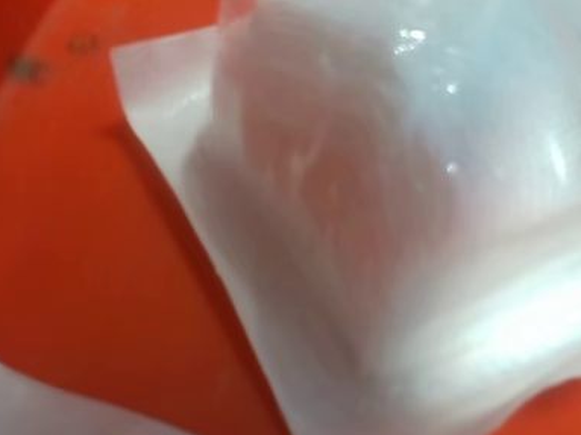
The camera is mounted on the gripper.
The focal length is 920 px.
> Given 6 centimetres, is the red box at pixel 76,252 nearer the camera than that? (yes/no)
No
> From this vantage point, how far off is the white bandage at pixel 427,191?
About 9.3 centimetres from the camera.
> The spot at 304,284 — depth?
I'd say 10.7 centimetres.
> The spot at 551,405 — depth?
Close to 10.5 centimetres.
